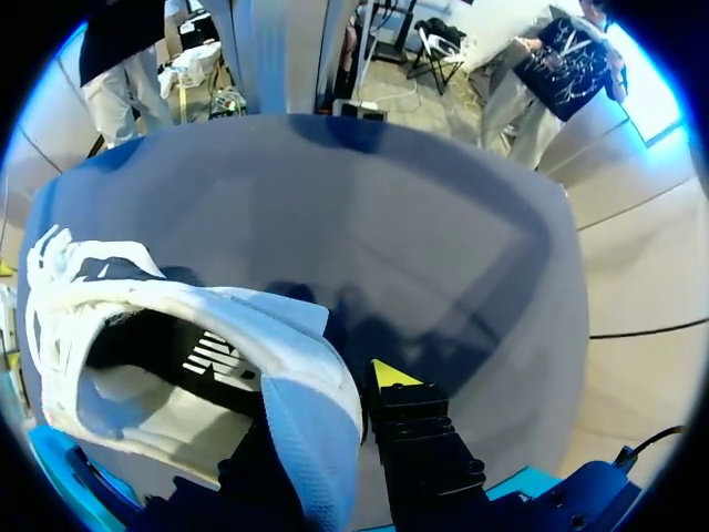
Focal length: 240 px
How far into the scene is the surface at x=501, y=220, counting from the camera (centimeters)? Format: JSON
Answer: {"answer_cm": 32}
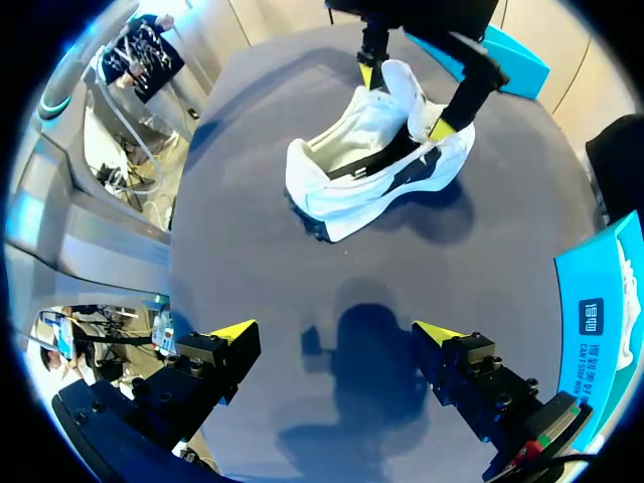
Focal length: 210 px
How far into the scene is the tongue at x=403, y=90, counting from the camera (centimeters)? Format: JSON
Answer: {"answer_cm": 17}
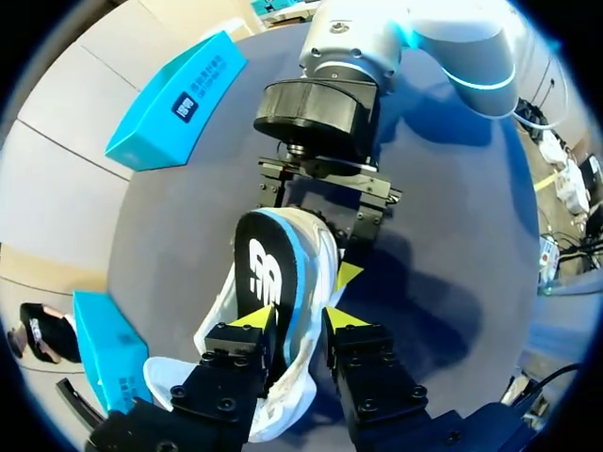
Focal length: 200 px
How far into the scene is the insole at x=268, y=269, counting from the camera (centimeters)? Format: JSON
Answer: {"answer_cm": 12}
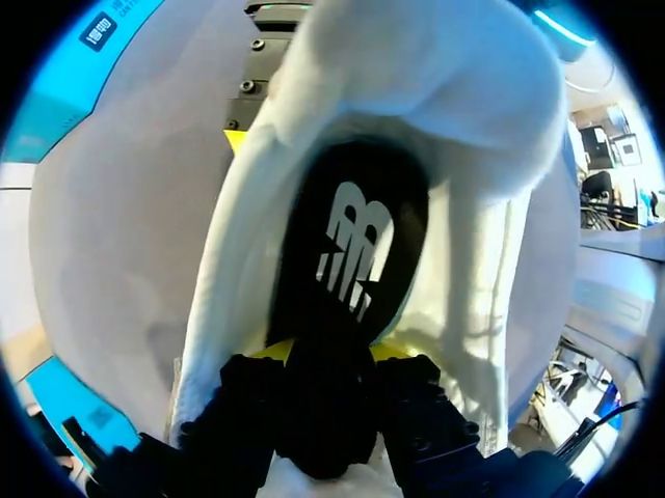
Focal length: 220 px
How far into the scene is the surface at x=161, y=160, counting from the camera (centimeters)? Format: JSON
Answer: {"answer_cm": 11}
